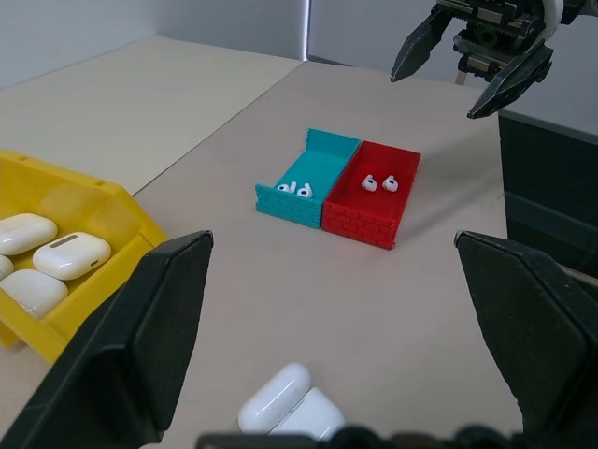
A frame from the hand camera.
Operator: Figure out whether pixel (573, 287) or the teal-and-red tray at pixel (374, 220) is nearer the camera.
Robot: pixel (573, 287)
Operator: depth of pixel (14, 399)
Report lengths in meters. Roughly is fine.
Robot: approximately 0.22 m
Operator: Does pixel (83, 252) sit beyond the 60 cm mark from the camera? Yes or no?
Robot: no
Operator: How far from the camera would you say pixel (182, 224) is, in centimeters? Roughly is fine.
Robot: approximately 35 cm
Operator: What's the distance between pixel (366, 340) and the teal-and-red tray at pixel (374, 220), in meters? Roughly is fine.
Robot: approximately 0.11 m
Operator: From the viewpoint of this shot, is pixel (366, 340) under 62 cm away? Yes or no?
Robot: yes
